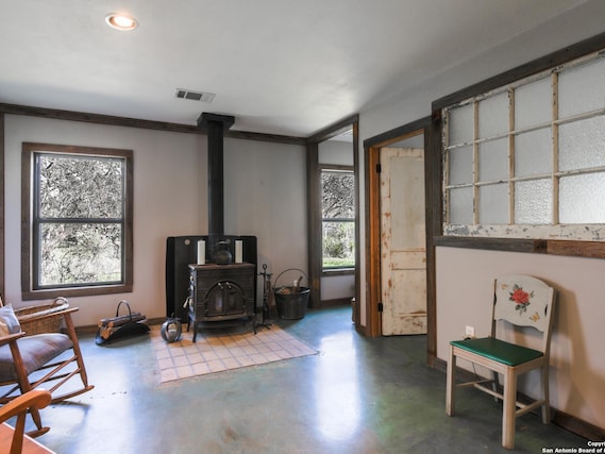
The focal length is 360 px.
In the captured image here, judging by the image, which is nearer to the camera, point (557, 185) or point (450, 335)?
point (557, 185)

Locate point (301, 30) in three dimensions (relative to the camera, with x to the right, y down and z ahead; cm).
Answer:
(-1, -128, 231)

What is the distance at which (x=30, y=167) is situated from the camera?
3.71 meters

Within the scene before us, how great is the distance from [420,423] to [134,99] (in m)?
3.68

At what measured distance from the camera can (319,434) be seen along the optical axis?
207 cm

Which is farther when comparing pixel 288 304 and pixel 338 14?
pixel 288 304

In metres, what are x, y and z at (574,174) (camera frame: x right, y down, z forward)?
(1.57, -0.30, 2.11)

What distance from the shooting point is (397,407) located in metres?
2.37

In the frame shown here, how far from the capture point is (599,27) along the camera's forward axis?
197 centimetres

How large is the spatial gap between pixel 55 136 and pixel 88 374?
2591mm

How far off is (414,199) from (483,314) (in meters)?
1.65

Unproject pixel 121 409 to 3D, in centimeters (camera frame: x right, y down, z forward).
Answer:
(-119, 120, 231)

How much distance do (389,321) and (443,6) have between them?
2950 millimetres

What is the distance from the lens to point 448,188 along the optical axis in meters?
2.90

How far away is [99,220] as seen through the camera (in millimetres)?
4070

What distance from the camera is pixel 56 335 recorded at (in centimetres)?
250

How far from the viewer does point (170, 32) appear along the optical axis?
90.5 inches

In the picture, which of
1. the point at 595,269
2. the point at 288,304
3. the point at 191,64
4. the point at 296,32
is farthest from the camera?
the point at 288,304

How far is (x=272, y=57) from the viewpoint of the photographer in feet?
8.84

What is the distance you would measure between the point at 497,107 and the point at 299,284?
3.34 m

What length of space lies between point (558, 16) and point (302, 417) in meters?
2.87

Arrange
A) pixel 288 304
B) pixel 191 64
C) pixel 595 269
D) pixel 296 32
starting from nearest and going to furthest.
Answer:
1. pixel 595 269
2. pixel 296 32
3. pixel 191 64
4. pixel 288 304

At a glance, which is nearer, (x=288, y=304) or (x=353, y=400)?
(x=353, y=400)
